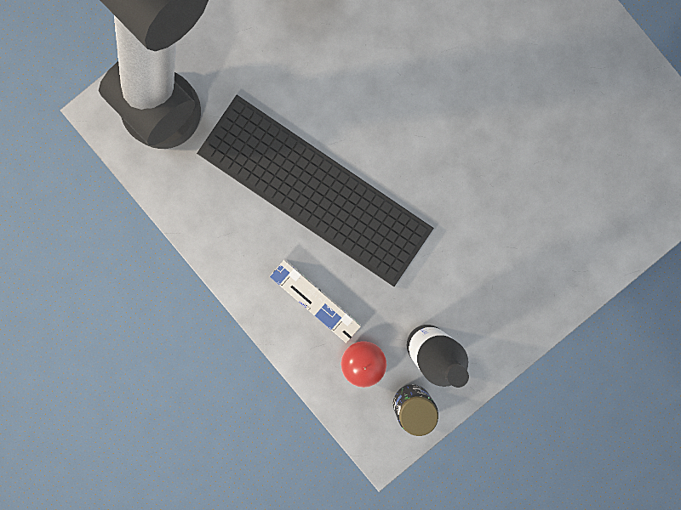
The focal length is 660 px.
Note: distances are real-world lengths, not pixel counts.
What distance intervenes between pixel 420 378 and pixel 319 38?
653mm

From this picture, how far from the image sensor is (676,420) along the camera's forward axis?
6.936ft

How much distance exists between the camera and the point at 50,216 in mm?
2086

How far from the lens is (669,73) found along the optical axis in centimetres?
121.2

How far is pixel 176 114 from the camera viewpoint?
1085 millimetres

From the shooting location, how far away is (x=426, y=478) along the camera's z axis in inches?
82.94

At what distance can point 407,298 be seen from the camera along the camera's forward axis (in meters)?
1.210

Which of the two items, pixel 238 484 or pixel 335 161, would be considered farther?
pixel 238 484

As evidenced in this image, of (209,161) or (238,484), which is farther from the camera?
(238,484)

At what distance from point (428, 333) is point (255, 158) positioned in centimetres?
43.9

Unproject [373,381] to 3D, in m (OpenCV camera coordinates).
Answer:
(0.057, 0.221, 1.146)

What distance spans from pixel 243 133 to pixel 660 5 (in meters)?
1.615

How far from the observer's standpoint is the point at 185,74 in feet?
3.944

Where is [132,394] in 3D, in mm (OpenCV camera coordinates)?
(-664, 447, 2093)

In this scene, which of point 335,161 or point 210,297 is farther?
point 210,297

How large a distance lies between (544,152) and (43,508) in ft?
6.161

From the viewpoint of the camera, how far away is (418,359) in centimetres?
104.5

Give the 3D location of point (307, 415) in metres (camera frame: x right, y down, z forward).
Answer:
(-0.105, 0.513, 2.100)

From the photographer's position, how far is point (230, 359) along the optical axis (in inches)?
82.52

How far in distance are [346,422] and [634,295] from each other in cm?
130.7

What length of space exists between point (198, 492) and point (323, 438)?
0.433 meters
